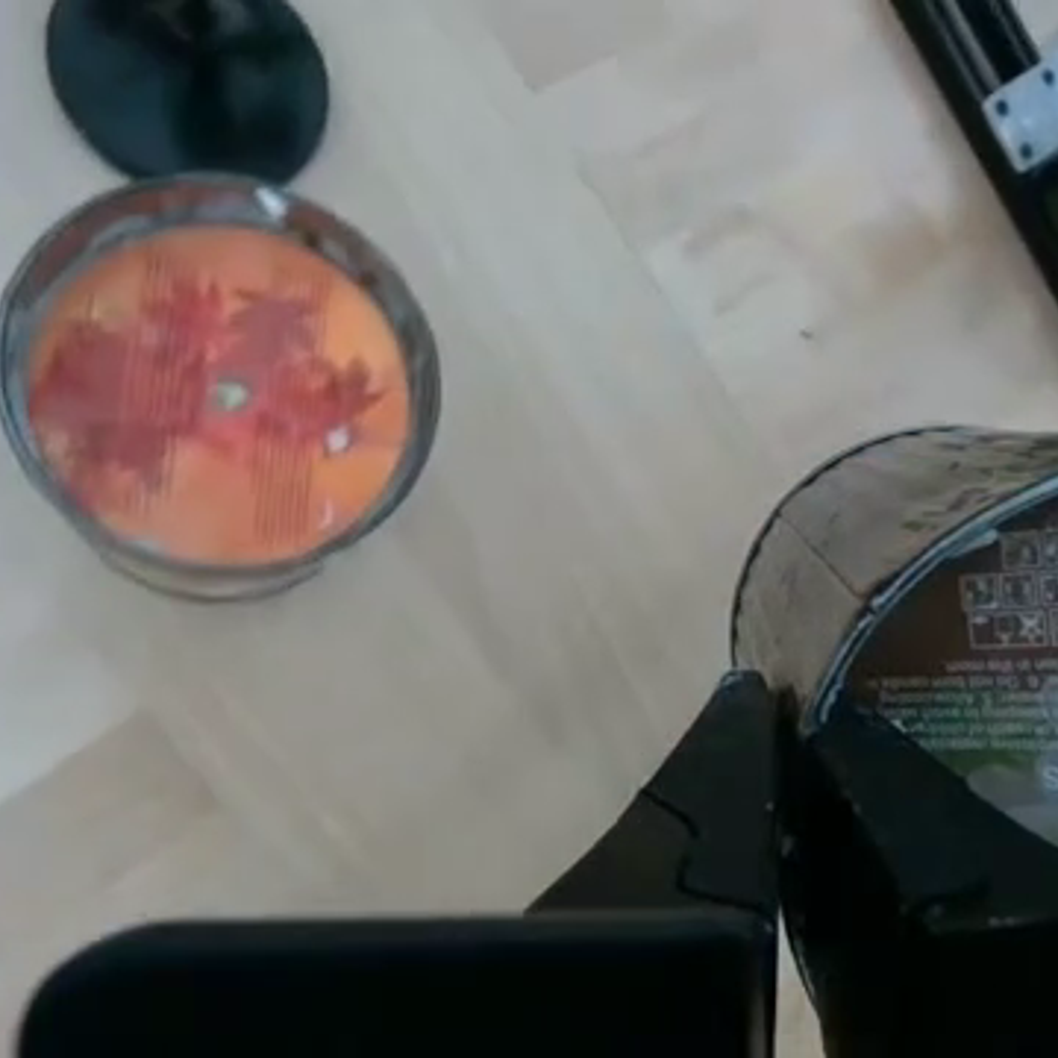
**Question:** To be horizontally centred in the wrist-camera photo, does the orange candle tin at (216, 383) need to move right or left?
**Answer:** right

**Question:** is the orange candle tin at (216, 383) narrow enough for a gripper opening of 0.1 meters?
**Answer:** yes

